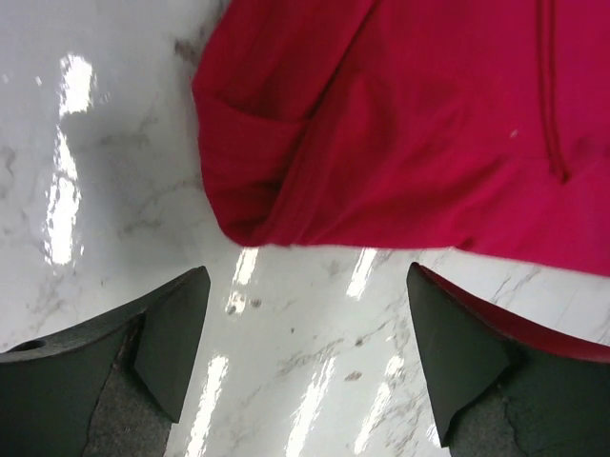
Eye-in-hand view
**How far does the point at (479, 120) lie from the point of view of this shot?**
17.3 centimetres.

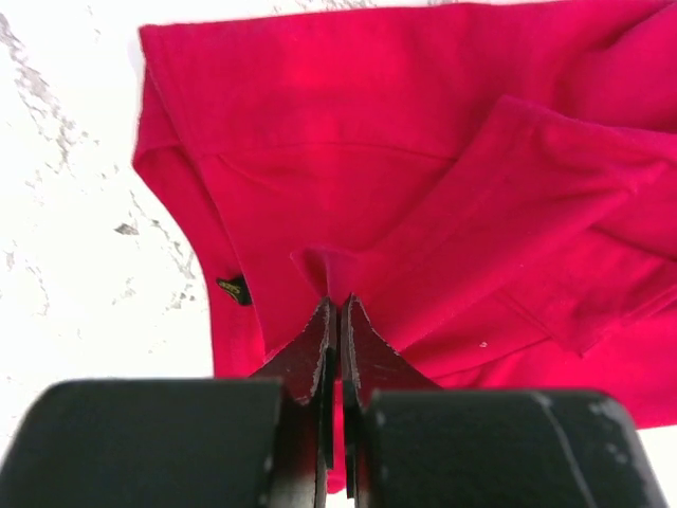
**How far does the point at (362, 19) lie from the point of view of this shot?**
18.8 centimetres.

